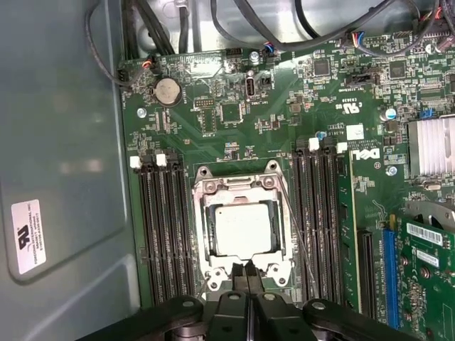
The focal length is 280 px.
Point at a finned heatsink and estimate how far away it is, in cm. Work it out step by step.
Pixel: (431, 136)
Edge pixels: (431, 119), (434, 175)
Size in pixels = √((434 − 431)² + (175 − 119)²) = 56 px
Real size ≈ 4.2 cm
Depth = focal length × real size ÷ size in pixels = 280 × 4.2 ÷ 56 = 21.0 cm
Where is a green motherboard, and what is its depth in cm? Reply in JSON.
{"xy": [323, 136], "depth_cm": 21.7}
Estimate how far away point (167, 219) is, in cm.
23.2
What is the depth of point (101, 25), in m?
0.212
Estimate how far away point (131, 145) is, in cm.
23.3
